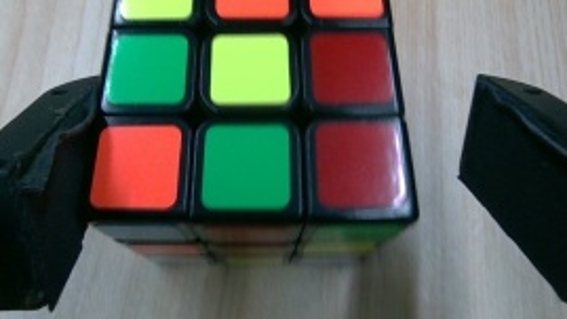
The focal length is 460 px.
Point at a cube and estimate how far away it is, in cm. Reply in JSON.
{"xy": [256, 91], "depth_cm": 7.9}
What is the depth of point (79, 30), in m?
0.158
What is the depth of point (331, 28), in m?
0.084
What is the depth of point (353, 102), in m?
0.078
